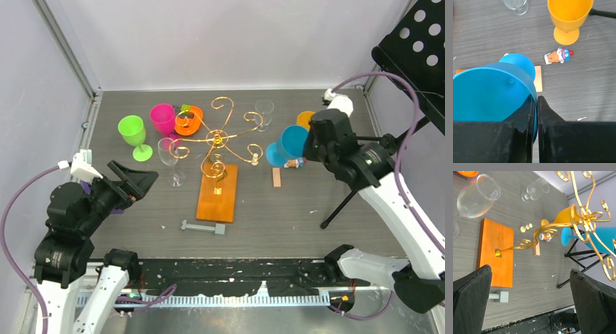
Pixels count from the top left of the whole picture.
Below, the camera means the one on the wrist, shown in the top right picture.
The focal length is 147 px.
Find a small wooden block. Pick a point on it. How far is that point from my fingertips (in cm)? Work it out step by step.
Where the fingertips would meet: pixel (536, 98), depth ≈ 14.9 cm
Small wooden block: pixel (539, 79), depth ≈ 42.2 cm
Ahead = object depth - fingertip depth = 42.2 - 14.9 = 27.3 cm
Right of the fingertips ≈ 0.3 cm
Down from the fingertips ≈ -2.3 cm
Straight-line distance = √(ahead² + right² + down²) = √(27.3² + 0.3² + (-2.3)²) = 27.4 cm
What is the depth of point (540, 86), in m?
0.421
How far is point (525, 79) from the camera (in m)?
0.127
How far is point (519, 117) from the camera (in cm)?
8.6
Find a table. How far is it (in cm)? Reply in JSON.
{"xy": [604, 85], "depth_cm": 40.5}
